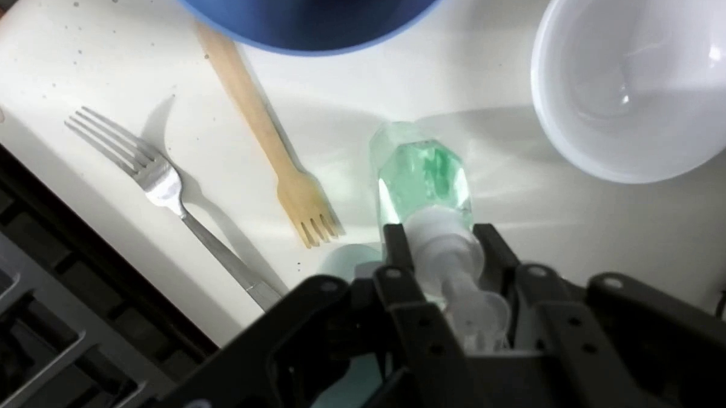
Question: Find the real distance, not the image one, between pixel (307, 160) and pixel (229, 103). (Unit: inches) Digits only.
Answer: 2.3

Question: Give the depth of pixel (106, 230) relative to the camera. (Unit: inches) Digits only.
Answer: 11.6

Question: How far is pixel (15, 260) from me, looking through this camera? (Unit: inches) Digits only.
Answer: 10.5

Question: How far is pixel (349, 190) from me, looking through this camera? (Unit: inches) Digits only.
Answer: 11.5

Question: What depth does the camera see pixel (643, 93) at? (Unit: inches) Digits only.
Answer: 11.0

Question: how far apart pixel (643, 93) and pixel (15, 260)
(Unit: inches) Digits only.
Answer: 15.7

